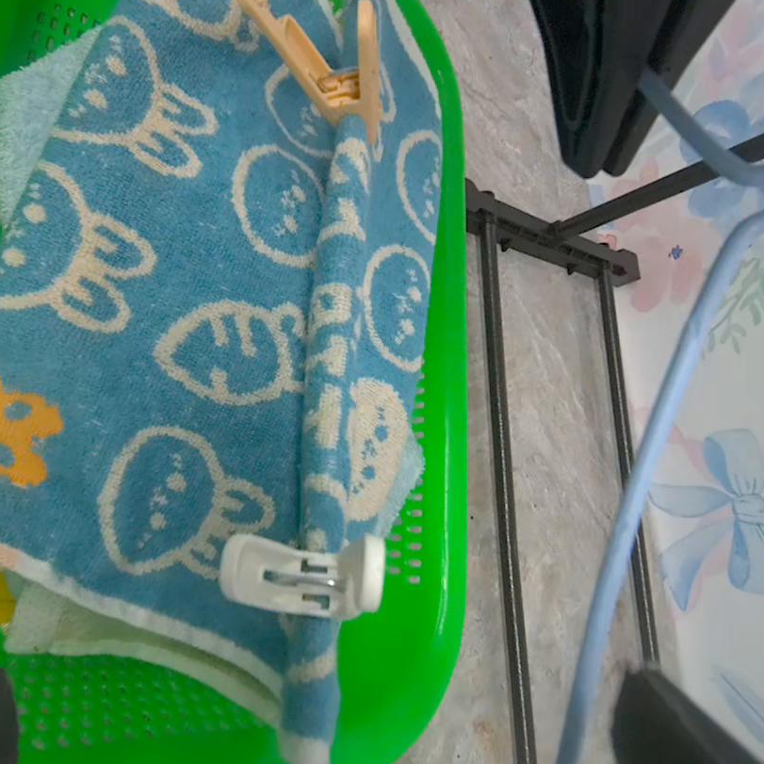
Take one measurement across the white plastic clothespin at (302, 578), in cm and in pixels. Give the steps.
True size ≈ 3.8 cm
Edges: (220, 578), (382, 578)
Size in pixels = 382 - 220 = 162 px
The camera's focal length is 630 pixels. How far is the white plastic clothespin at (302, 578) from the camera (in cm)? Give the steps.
Depth = focal length · true size / size in pixels = 630 · 3.8 / 162 = 14.8 cm
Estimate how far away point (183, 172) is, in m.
0.23
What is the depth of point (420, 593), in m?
0.30
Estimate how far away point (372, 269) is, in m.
0.25
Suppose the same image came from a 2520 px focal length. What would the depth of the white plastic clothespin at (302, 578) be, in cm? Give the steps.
Depth = focal length · true size / size in pixels = 2520 · 3.8 / 162 = 59.1 cm
